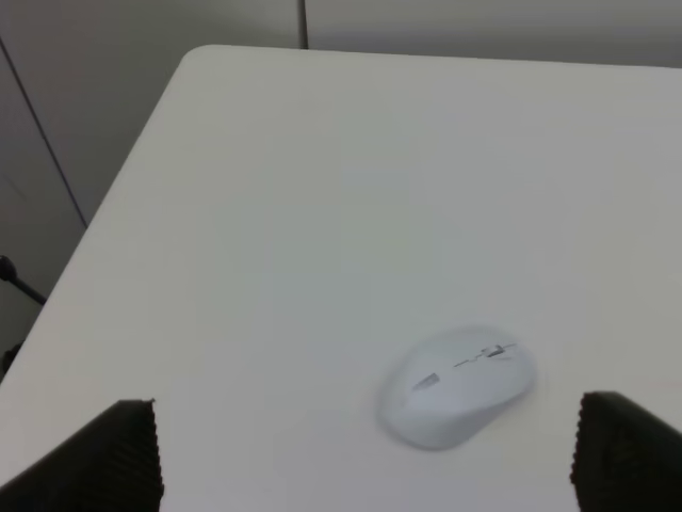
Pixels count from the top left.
- Relative to the camera, is the mouse at (458, 387) nearer than pixel (678, 138)?
[a] Yes [b] No
- [a]
- Relative to the camera, is pixel (35, 122) nearer than pixel (663, 160)?
[a] No [b] Yes
- [a]
- Relative to the camera, is pixel (558, 288) nearer than pixel (504, 436)?
[a] No [b] Yes
- [a]
- Please report the distance between the lens and pixel (260, 244).
[a] 25.9 cm [b] 14.1 cm [c] 47.5 cm [d] 87.2 cm
- [c]
- Depth to pixel (618, 320), please.
[a] 44.1 cm [b] 28.7 cm
- [a]
